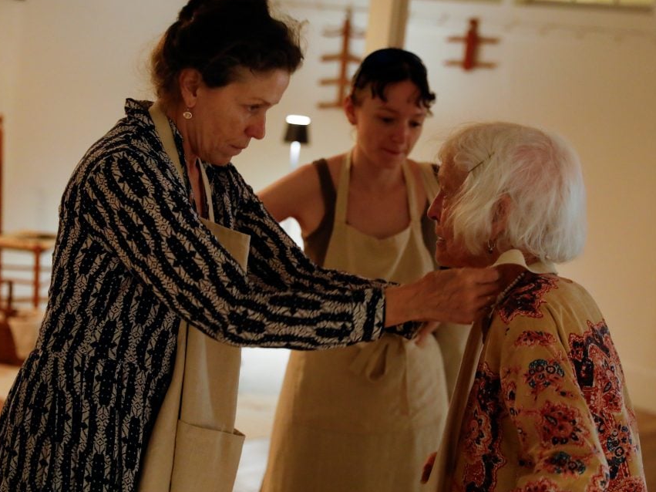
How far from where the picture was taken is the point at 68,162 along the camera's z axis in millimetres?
7526

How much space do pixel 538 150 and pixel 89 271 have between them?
0.78 meters

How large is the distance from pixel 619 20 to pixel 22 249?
13.9 feet

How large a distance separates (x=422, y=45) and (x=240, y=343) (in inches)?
227

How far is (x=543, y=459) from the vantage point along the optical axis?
1.34 m

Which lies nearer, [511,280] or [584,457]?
[584,457]

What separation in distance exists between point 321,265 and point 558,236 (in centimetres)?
101

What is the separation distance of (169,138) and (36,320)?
448cm

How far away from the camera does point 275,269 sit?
1935 millimetres

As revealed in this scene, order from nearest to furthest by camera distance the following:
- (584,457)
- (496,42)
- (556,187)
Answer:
(584,457), (556,187), (496,42)

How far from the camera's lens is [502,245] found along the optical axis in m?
1.61

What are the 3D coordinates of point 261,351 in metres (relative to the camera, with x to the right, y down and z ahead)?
(-0.48, 0.77, 6.68)

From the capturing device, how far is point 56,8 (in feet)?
23.7

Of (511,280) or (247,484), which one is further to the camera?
(247,484)

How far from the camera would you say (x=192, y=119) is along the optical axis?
1.67 m

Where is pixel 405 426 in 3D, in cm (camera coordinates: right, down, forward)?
(20, 46, 231)

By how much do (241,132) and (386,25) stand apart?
1.98 metres

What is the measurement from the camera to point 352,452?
7.62ft

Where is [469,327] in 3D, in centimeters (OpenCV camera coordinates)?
(41, 24, 268)

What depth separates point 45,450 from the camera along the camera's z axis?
154 centimetres

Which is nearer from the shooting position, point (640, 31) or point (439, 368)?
point (439, 368)

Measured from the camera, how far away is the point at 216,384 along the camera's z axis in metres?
1.64

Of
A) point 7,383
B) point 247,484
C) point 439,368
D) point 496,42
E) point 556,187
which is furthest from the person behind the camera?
point 496,42
